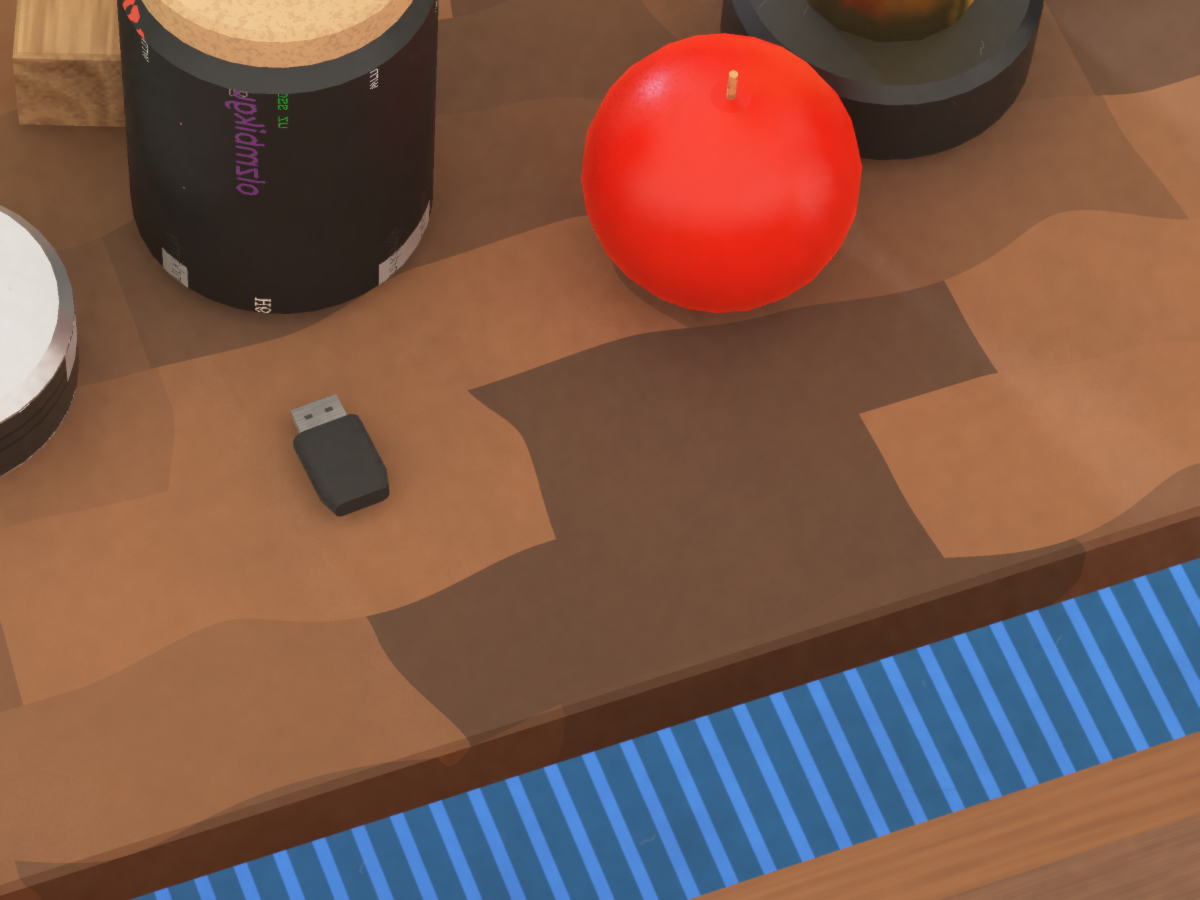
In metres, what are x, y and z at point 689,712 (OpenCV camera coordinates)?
(0.025, 0.073, 1.237)

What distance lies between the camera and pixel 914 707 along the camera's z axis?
2228mm

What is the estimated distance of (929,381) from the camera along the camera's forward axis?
4.174 ft

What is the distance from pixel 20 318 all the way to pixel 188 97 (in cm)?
8.5

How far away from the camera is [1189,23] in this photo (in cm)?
134.6

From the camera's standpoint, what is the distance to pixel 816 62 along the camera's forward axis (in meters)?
1.29

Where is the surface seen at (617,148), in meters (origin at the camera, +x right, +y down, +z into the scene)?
(0.005, -0.084, 1.237)

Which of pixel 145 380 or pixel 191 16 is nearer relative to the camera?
pixel 191 16

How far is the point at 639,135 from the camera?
123.3 cm

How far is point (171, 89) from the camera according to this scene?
3.913ft

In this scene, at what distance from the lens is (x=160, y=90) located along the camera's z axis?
1198 millimetres

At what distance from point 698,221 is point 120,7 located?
0.553 feet

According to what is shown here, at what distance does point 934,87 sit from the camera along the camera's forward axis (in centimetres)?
128.6

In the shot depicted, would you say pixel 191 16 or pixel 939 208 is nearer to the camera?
pixel 191 16

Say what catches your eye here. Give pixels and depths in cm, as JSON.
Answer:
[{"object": "cube", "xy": [68, 63], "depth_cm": 127.8}]

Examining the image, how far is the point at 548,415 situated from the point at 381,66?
0.13 m

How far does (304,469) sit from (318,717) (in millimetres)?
78
